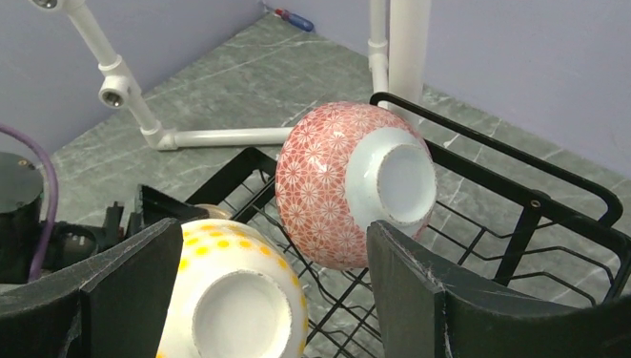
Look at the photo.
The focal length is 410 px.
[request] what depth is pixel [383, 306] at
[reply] I'd estimate 125 millimeters.
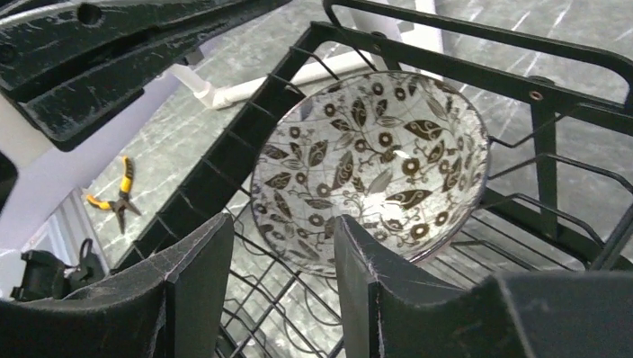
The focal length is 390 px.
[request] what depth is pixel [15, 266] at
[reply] I'd estimate 481 millimeters.
